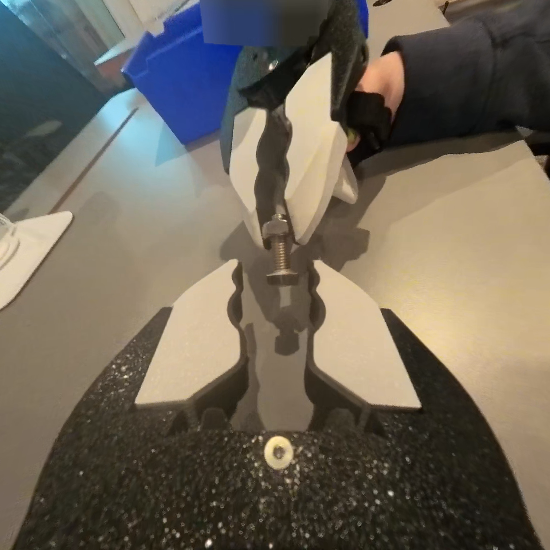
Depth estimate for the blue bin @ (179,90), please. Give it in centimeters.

32.5

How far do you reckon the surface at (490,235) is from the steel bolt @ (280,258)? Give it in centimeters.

14.4

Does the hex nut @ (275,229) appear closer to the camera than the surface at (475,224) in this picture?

Yes

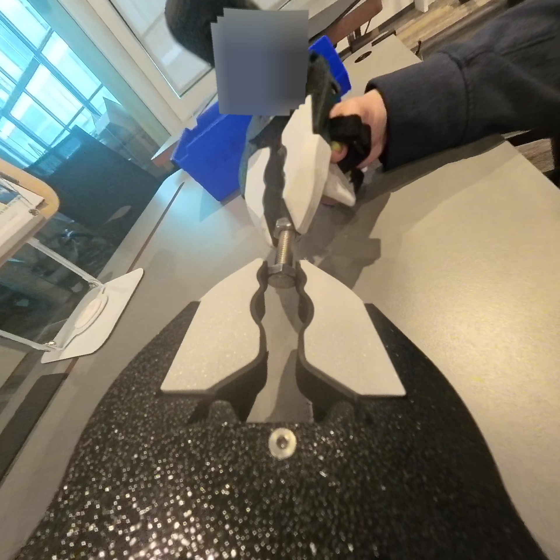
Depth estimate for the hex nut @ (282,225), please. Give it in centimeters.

13.8

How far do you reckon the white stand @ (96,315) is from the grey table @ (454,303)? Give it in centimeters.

51.8

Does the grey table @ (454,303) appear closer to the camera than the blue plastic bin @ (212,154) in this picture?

Yes

